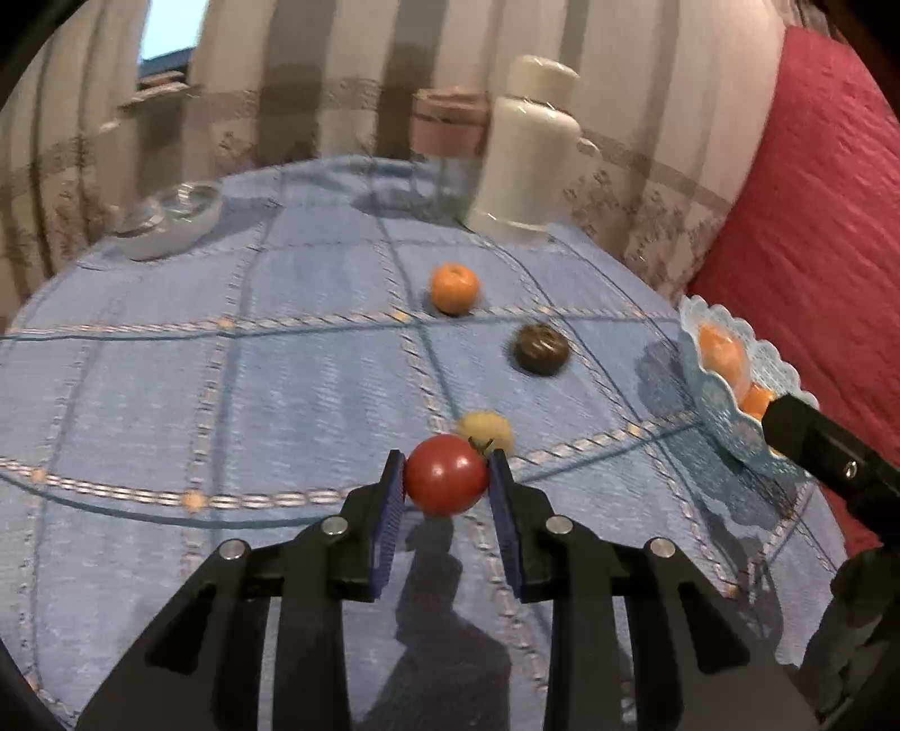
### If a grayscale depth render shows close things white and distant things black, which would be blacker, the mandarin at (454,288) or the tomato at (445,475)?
the mandarin

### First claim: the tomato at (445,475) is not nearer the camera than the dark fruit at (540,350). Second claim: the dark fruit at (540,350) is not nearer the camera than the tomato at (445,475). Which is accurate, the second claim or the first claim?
the second claim

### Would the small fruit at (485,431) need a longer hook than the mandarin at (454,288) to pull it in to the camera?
no

